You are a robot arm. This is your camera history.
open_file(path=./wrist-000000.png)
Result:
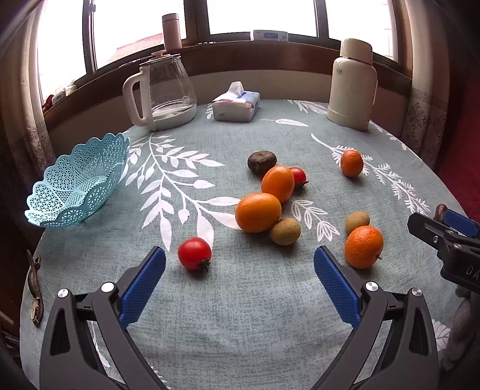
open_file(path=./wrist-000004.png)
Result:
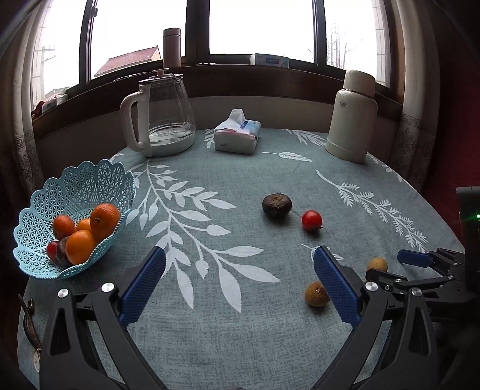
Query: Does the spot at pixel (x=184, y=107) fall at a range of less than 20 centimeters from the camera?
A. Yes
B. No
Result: B. No
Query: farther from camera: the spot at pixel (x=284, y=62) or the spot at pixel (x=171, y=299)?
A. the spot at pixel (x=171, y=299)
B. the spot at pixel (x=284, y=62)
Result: B. the spot at pixel (x=284, y=62)
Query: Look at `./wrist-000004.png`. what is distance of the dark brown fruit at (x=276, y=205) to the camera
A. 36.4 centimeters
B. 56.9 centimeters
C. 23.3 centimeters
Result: C. 23.3 centimeters
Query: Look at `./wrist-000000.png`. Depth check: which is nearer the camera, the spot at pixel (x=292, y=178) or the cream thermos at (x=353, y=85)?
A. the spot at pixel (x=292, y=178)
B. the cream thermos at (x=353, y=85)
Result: A. the spot at pixel (x=292, y=178)
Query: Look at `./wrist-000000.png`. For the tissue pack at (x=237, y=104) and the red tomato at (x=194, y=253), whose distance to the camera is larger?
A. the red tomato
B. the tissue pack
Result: B. the tissue pack
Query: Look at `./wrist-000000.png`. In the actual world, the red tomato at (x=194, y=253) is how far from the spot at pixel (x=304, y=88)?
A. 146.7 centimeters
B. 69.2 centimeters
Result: B. 69.2 centimeters
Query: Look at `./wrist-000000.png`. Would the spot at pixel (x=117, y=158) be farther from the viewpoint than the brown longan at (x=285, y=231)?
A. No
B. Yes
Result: B. Yes
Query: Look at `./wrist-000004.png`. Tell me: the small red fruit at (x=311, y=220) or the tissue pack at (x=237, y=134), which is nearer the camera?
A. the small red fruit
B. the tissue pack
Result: A. the small red fruit
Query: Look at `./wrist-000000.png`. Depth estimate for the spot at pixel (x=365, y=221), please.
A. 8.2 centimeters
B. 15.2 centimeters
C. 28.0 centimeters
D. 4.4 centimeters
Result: B. 15.2 centimeters
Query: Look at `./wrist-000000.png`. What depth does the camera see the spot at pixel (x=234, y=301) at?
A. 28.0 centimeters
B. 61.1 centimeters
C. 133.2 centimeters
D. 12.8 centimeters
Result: D. 12.8 centimeters
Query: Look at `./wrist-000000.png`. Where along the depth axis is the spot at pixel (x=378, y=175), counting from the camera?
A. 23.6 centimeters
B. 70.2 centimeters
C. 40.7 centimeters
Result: A. 23.6 centimeters
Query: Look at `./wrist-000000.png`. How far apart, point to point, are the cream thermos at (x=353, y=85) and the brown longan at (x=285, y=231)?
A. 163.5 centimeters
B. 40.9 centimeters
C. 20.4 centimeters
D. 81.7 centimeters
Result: B. 40.9 centimeters
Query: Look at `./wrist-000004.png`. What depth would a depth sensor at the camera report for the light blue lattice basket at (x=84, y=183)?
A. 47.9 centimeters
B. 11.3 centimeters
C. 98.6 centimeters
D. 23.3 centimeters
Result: D. 23.3 centimeters
